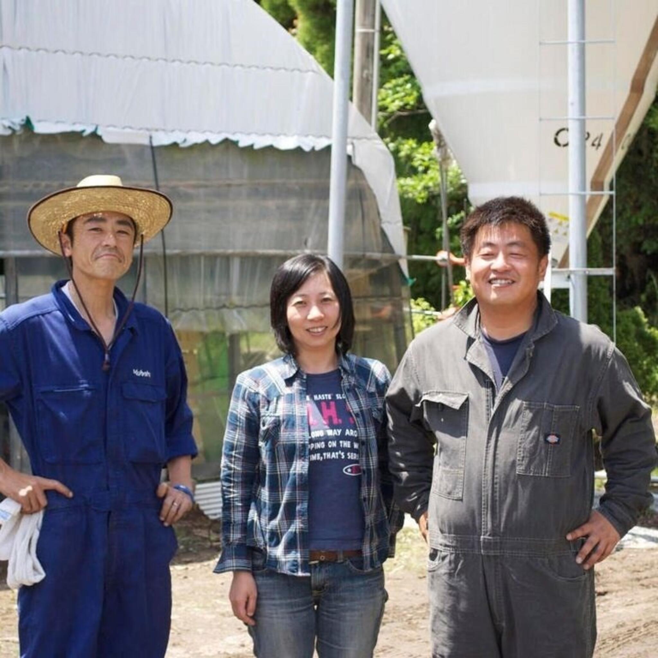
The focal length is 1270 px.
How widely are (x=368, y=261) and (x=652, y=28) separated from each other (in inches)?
109

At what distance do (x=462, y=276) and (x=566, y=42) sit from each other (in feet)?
31.6

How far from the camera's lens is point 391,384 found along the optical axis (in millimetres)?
3598

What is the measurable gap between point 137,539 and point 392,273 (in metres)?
6.51

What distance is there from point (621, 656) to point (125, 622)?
2873 mm

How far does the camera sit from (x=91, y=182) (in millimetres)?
3793

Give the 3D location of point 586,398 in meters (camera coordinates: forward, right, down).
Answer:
(3.36, 0.68, 0.18)

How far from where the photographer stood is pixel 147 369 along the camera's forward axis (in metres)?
3.71

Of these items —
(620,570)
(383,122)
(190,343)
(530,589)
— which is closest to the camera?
(530,589)

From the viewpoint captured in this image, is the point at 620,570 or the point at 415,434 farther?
the point at 620,570

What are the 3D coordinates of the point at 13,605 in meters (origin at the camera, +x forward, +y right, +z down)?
(6.92, -1.72, 1.50)

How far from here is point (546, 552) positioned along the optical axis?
10.9 feet

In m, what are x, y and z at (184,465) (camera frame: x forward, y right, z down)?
(3.91, -0.45, 0.42)

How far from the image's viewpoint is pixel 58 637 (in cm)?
354

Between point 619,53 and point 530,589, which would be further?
point 619,53

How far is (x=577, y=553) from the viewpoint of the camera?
339 cm

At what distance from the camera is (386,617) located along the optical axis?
261 inches

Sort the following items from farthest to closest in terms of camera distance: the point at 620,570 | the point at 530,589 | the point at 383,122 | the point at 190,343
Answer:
1. the point at 383,122
2. the point at 190,343
3. the point at 620,570
4. the point at 530,589

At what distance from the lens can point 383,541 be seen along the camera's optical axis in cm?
362

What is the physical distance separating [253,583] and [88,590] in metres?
0.46

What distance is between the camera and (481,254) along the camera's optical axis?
3457 mm

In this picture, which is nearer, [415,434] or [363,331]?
[415,434]

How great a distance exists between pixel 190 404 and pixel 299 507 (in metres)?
5.30
